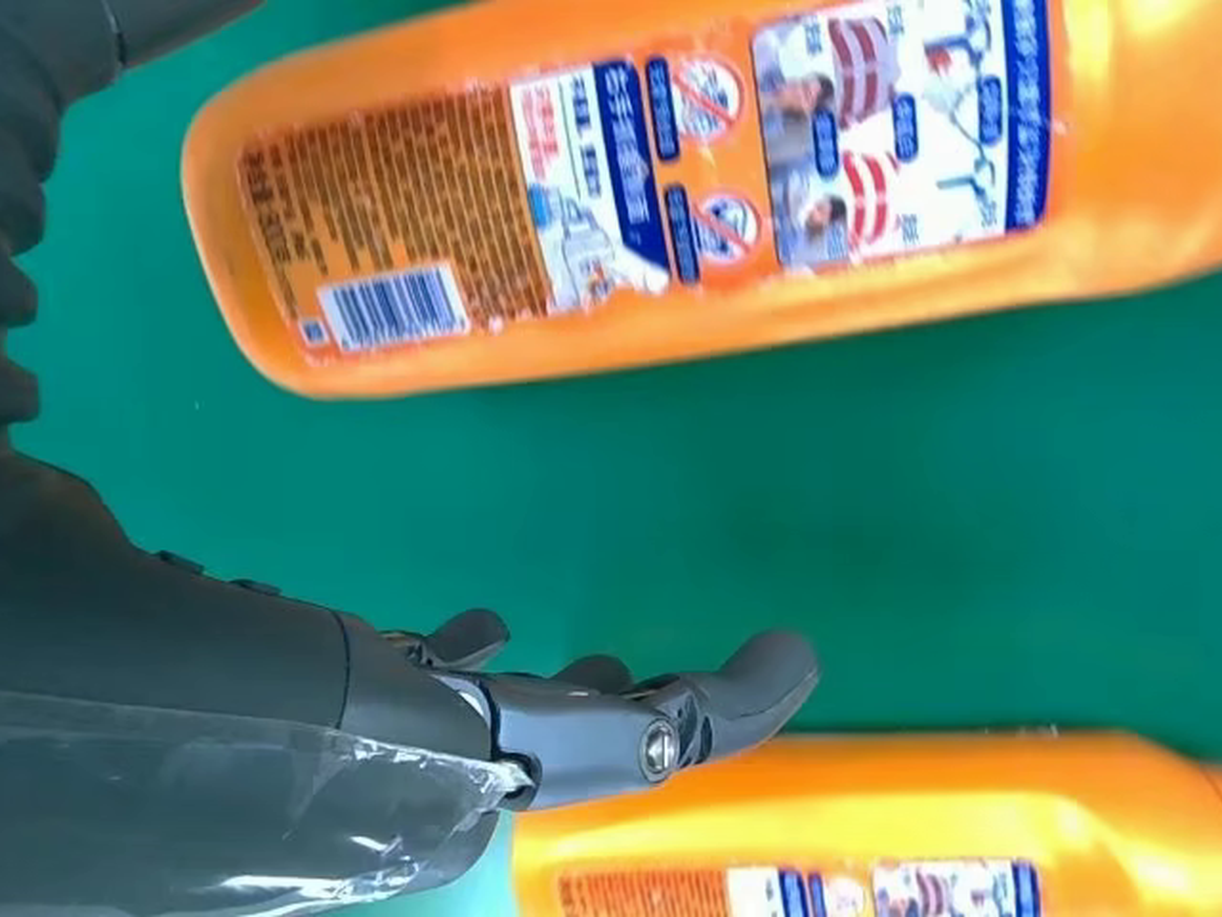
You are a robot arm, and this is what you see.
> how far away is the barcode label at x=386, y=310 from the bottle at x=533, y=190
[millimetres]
45mm
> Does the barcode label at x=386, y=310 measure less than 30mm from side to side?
yes
